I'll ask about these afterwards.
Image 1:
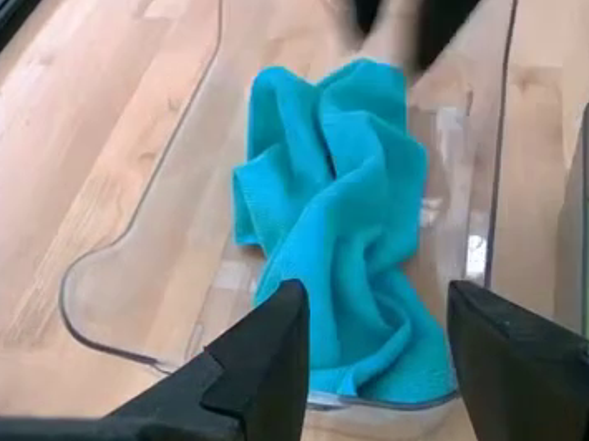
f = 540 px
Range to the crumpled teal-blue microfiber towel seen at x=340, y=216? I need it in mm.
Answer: Roughly 275 mm from the viewpoint.
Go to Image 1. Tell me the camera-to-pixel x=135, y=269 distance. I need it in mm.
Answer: Close to 355 mm.
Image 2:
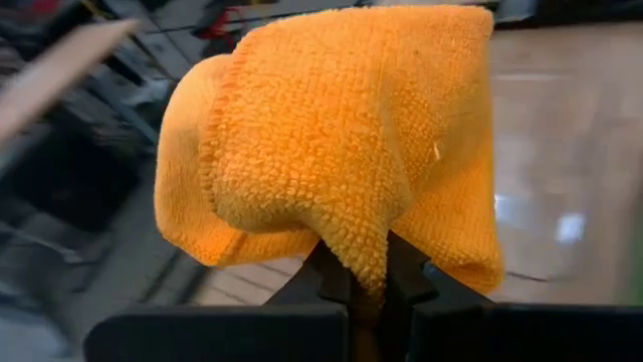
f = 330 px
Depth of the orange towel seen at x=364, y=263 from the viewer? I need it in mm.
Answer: Its depth is about 78 mm.
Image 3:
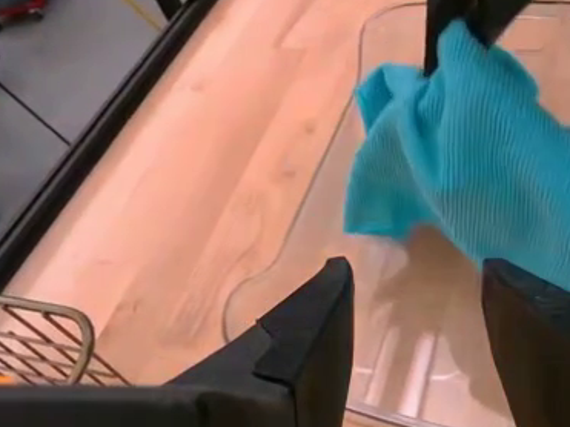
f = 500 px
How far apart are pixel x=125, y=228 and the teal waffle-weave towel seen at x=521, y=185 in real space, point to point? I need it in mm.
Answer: They're about 346 mm apart.
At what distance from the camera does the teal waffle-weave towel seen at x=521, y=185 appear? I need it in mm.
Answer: The camera is 179 mm from the teal waffle-weave towel seen at x=521, y=185.
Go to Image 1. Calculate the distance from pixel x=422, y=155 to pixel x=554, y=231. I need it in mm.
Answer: ~93 mm
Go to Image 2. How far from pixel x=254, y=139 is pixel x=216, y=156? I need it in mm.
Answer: Approximately 11 mm.
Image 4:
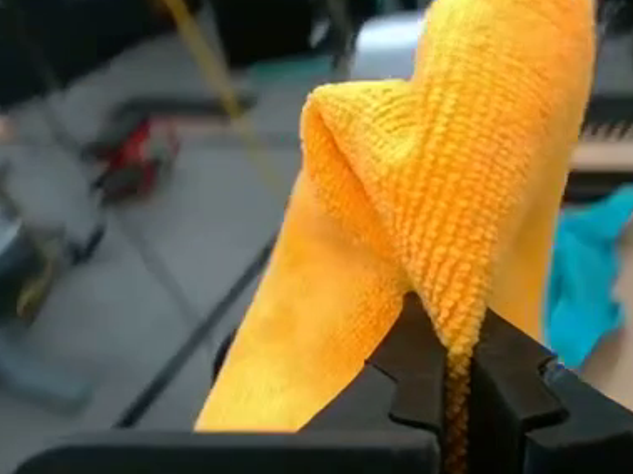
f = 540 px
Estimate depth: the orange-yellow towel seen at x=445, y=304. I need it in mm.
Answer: Roughly 91 mm from the viewpoint.
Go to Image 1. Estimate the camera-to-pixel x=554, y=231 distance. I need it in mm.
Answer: It's 314 mm away.
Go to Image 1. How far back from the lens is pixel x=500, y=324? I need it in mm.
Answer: I'd estimate 81 mm.
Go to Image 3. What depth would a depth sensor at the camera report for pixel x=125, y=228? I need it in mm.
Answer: It's about 444 mm away.
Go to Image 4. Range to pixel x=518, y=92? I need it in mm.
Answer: Around 102 mm.
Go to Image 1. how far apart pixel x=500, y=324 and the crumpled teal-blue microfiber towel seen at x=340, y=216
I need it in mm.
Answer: About 195 mm, straight-line.
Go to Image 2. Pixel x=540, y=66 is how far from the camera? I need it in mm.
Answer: It's roughly 534 mm from the lens.
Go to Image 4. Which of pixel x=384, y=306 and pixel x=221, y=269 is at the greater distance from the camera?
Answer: Pixel x=221, y=269, it's more distant.
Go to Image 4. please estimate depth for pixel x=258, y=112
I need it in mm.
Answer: Depth: 4139 mm.
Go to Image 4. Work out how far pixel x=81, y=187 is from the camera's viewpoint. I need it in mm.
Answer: I'd say 3655 mm.
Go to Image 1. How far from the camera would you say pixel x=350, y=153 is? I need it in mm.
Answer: I'd say 298 mm.
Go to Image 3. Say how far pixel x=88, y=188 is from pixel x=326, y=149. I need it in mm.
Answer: It's about 225 mm.
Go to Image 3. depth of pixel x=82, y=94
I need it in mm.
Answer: 2476 mm from the camera.
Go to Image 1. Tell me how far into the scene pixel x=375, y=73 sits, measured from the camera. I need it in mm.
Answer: 363 mm, roughly.
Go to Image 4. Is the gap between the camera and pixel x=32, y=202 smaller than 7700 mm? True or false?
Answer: true
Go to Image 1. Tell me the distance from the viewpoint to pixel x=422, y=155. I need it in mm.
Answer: About 340 mm from the camera.
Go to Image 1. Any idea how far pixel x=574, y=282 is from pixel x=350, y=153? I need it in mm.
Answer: I'd say 132 mm.
